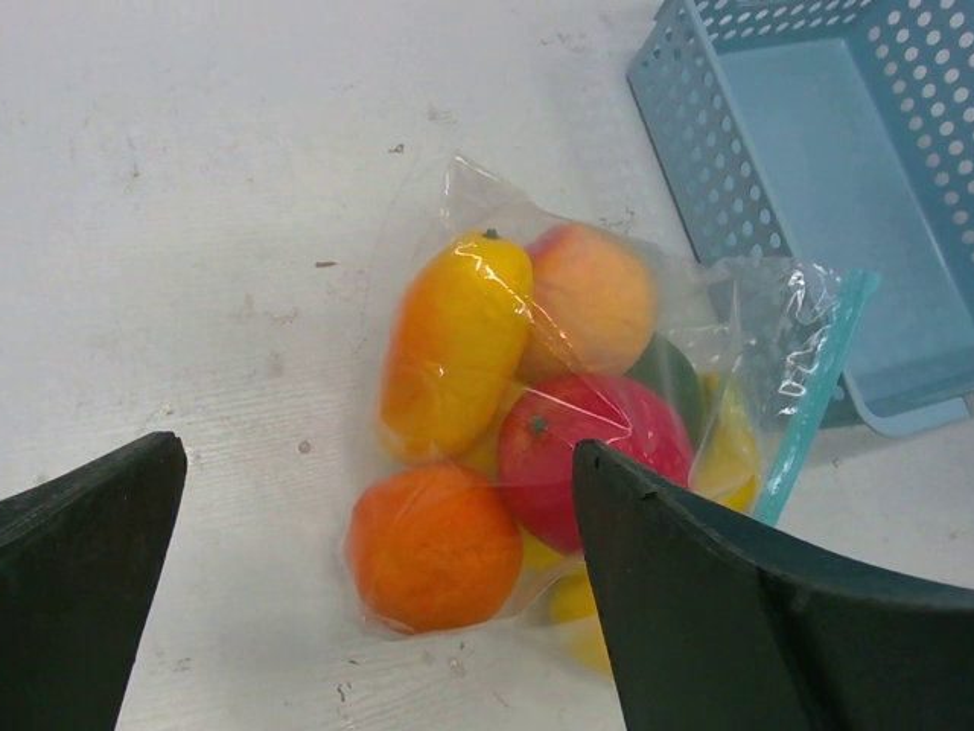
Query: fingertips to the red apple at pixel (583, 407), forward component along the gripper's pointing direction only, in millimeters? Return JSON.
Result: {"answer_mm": 70}
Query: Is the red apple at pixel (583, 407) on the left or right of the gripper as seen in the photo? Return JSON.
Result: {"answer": "right"}
